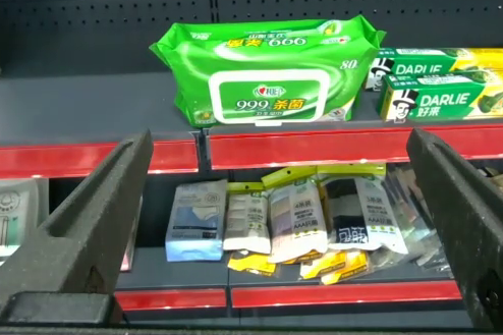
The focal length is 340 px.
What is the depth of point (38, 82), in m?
0.471
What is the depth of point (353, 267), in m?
0.654
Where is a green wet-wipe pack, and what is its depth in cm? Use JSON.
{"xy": [268, 73], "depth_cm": 30.8}
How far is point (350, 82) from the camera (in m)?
0.326
